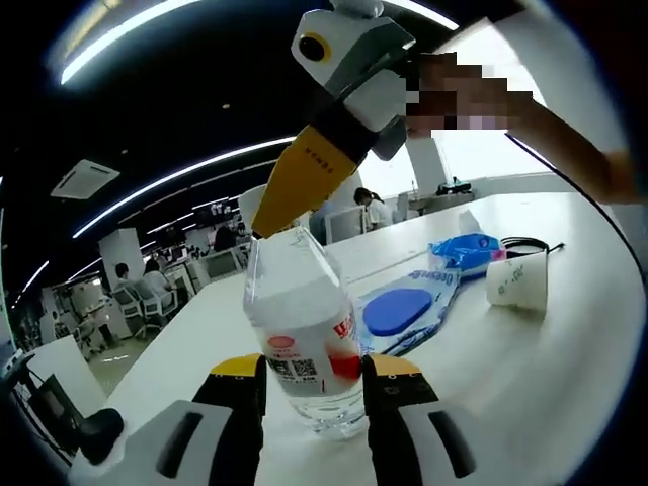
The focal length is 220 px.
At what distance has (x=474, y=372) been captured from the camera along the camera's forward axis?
133mm

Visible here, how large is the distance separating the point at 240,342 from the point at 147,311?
3.144 meters

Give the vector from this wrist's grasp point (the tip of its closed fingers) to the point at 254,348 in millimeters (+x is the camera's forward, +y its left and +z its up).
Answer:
(166, 96, -88)

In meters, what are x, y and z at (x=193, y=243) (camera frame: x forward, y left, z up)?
(3.334, 2.246, 0.226)

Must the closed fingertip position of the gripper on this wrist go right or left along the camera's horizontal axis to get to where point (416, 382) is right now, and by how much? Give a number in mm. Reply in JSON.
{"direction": "right", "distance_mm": 42}

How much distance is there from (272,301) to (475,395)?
17.3 centimetres

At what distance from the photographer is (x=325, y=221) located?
1766 millimetres

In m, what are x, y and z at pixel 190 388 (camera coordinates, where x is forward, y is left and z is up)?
(0.209, 0.175, -0.178)

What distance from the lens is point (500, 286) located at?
0.178 m

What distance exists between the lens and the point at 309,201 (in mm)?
82

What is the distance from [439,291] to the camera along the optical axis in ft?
0.911

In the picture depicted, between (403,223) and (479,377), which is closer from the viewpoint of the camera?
(479,377)

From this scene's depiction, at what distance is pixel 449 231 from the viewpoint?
0.634 metres

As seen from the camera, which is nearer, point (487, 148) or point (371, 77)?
point (371, 77)

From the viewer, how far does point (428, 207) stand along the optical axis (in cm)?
243.5

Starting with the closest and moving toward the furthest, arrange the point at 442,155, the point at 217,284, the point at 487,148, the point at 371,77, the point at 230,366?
the point at 371,77 < the point at 230,366 < the point at 217,284 < the point at 487,148 < the point at 442,155

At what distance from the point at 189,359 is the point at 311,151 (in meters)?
0.375

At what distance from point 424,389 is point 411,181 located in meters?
3.663

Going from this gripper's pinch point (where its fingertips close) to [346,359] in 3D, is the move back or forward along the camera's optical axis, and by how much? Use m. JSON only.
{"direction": "back", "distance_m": 0.024}

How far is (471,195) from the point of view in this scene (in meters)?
1.867

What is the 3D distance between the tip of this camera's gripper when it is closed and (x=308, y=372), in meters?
0.028

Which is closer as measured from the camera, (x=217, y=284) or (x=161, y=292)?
(x=217, y=284)

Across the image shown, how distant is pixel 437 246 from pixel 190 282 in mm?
3933

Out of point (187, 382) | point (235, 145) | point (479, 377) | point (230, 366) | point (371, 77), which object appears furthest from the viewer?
point (235, 145)

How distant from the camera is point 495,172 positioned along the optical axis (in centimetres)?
165.1

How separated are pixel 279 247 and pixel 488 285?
24.1 centimetres

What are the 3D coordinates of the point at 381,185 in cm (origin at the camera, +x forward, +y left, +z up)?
(403.3, -122.3, 141.7)
